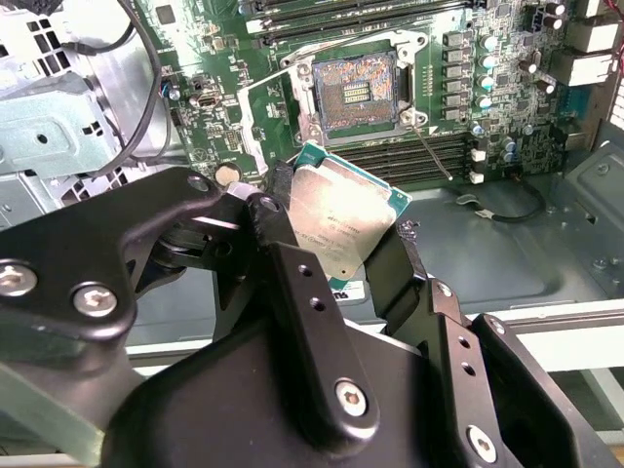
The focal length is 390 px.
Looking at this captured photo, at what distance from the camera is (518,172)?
1.043 feet

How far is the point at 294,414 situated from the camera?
0.211 feet

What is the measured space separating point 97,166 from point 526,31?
29.3cm

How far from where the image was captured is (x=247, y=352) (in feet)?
0.231

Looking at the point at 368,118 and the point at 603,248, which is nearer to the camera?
the point at 603,248

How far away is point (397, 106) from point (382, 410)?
255mm

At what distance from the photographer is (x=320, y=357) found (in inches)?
2.68

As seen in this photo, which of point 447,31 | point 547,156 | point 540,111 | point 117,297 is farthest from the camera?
point 547,156

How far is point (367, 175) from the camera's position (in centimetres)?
14.2

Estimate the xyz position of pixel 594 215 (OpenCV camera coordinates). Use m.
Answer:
(0.179, -0.010, 0.241)

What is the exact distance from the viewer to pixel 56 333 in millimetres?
56

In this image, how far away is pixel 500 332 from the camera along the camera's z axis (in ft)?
0.352

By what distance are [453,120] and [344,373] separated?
10.74 inches

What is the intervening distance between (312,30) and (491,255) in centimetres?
19.5

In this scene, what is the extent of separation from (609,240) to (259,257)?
231 mm

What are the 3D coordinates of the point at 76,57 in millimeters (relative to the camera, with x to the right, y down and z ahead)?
(-173, -130, 282)

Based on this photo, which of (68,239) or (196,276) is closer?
(68,239)

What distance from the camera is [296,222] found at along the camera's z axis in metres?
0.145

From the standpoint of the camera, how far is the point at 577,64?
0.798 feet

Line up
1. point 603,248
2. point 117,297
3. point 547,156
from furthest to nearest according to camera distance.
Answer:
point 547,156 > point 603,248 > point 117,297

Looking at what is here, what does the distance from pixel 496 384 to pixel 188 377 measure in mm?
81

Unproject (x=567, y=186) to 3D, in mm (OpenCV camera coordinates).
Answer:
(180, -32, 267)
